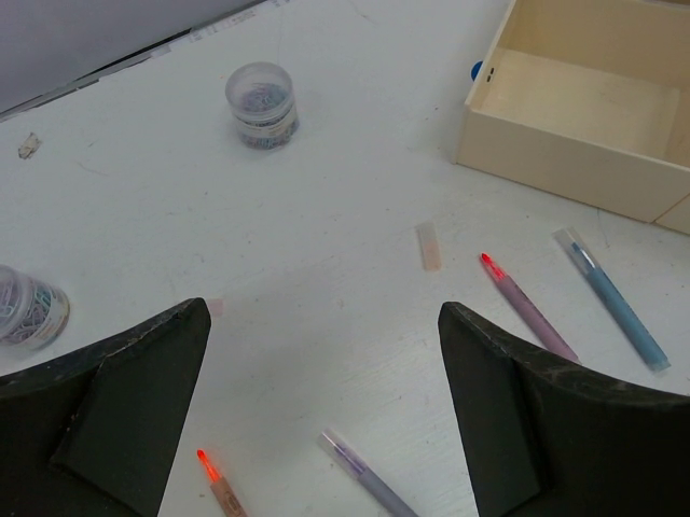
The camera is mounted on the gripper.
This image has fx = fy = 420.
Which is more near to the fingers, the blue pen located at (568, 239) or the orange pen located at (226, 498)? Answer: the orange pen
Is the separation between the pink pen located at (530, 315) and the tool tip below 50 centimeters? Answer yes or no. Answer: yes
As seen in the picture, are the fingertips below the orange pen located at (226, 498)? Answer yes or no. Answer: no
